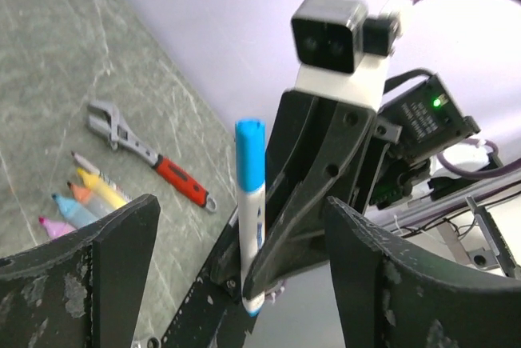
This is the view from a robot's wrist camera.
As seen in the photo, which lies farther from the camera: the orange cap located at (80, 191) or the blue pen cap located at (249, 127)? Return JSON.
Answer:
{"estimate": "orange cap"}
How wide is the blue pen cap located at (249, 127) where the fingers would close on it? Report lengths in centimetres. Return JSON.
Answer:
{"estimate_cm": 1.2}
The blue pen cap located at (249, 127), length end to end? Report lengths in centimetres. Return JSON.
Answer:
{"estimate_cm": 3.1}
